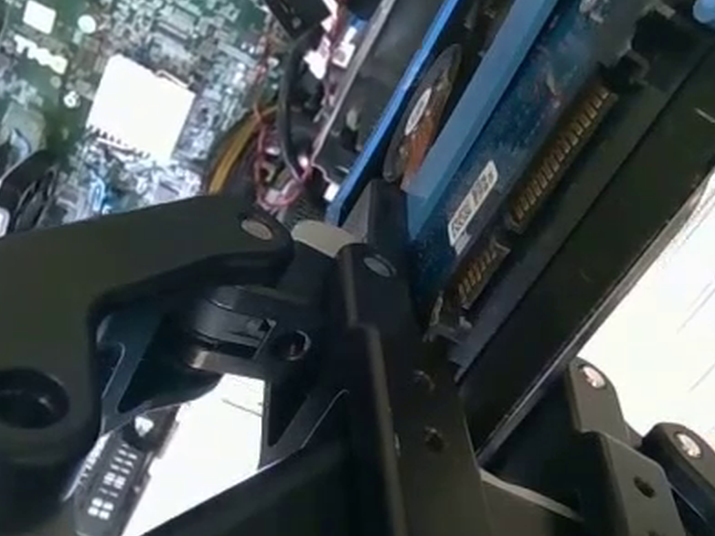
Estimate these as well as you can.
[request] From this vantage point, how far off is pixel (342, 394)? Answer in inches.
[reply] 3.6 in or so.
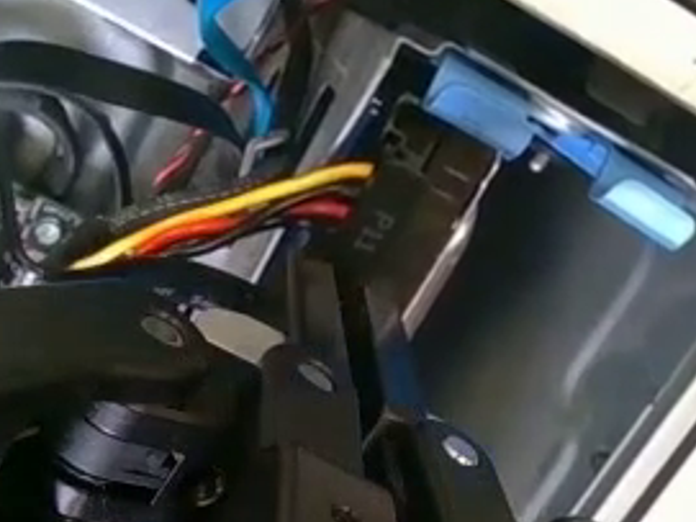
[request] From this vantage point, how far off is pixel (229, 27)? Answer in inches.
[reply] 7.4 in or so.
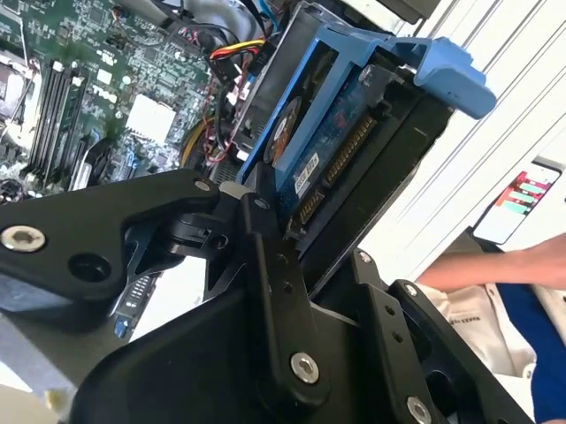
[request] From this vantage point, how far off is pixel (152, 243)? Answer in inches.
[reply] 3.9 in or so.
